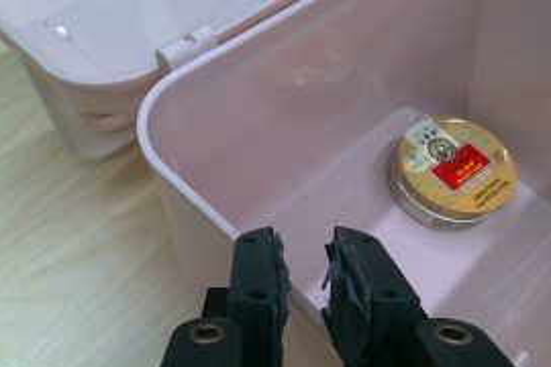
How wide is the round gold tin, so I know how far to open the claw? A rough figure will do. 3 inches
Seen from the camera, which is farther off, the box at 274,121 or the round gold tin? the round gold tin
